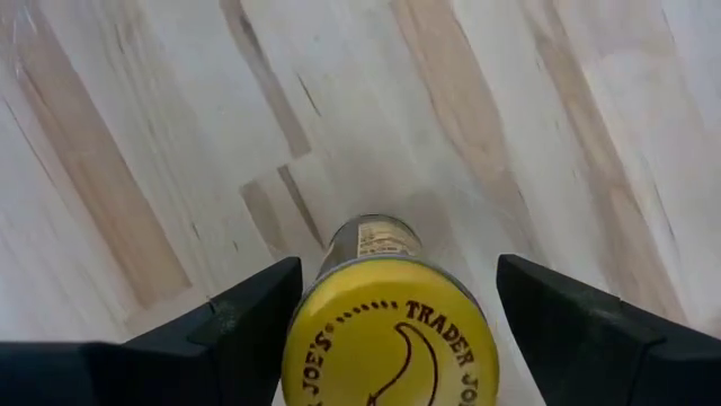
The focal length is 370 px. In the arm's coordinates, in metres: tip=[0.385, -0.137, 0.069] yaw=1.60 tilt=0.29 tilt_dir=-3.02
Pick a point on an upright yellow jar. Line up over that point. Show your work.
Upright yellow jar: at (389, 340)
Where the gripper would land: (397, 269)
Error right in the picture ≈ -0.004 m
Error up in the picture ≈ -0.006 m
Picture right, in the arm's axes = (cos(yaw), sin(yaw)) = (cos(1.60), sin(1.60)) = (-0.029, 1.000)
Picture up, in the arm's axes = (-sin(yaw), cos(yaw)) = (-1.000, -0.029)
Move = error right × picture right + error up × picture up = -0.004 × (-0.029, 1.000) + (-0.006) × (-1.000, -0.029) = (0.006, -0.004) m
Goal = tip + move = (0.385, -0.137) + (0.006, -0.004) = (0.391, -0.141) m
Distance to move = √(0.006² + (-0.004)²) = 0.007 m
Lined up already (within 0.02 m)? 0.007 < 0.02, so yes
